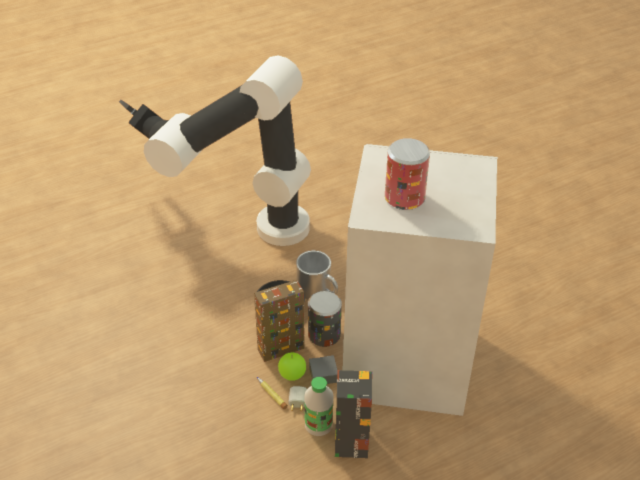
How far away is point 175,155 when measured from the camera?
2.005 metres

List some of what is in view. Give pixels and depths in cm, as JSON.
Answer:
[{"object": "mug", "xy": [315, 267], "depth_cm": 216.5}, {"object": "can", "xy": [324, 318], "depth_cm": 195.6}]

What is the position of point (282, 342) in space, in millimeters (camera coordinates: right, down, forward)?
(-82, 223, 1973)

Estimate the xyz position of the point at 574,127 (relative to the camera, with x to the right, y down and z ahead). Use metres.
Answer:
(0.745, -0.329, 2.649)

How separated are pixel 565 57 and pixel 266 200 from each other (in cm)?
128.6

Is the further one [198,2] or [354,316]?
[198,2]

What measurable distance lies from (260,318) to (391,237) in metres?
0.440

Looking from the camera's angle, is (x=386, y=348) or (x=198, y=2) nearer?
(x=386, y=348)

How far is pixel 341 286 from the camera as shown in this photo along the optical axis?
216.4cm

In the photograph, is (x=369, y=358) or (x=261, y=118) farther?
(x=261, y=118)

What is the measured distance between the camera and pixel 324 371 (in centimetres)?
193.7

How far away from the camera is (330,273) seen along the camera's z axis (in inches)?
83.41

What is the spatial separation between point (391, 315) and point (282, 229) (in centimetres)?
61.2

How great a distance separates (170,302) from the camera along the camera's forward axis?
2.121 m

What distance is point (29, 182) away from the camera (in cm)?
244.4

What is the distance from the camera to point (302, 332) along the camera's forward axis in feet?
6.496

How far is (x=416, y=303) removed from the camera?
1.686 metres

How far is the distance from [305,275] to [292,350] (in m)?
0.182
